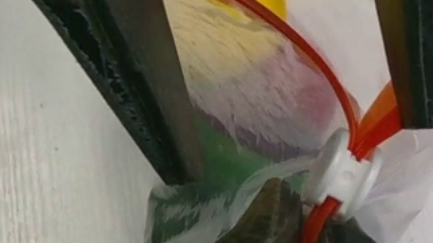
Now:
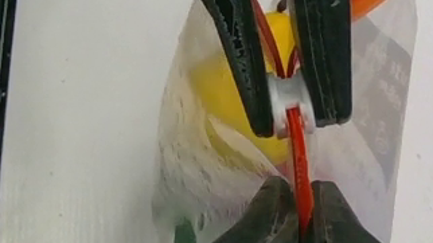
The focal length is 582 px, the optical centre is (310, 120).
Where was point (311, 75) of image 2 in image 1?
moved
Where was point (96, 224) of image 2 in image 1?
[94, 156]
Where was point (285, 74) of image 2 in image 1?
moved
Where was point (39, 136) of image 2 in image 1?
[25, 66]
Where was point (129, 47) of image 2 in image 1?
out of view
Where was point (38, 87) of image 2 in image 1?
[18, 13]
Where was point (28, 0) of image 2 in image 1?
out of view
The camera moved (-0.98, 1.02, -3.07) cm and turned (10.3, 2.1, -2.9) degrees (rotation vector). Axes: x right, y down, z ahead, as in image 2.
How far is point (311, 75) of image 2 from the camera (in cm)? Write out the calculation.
Match in image 1: it moved, so can't triangulate
Depth by eye ≈ 12.6 cm
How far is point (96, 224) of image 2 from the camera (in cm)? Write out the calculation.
Match in image 1: (94, 156)
Lens distortion: small
Without the rotation = (94, 156) rotated by (-10.3, -2.1, 2.9) degrees = (59, 253)
Disparity in x = 59 - 96 = -37 px
Pixels from centre = 59 - 310 = -251 px
Depth = (focal length · move right - pixels from centre · move ahead) / disparity = (582 · (-0.98) - (-251) · (-3.07)) / (-37) = (-570.36 - 770.57) / (-37) = -1340.93 / (-37) = 36.2 cm
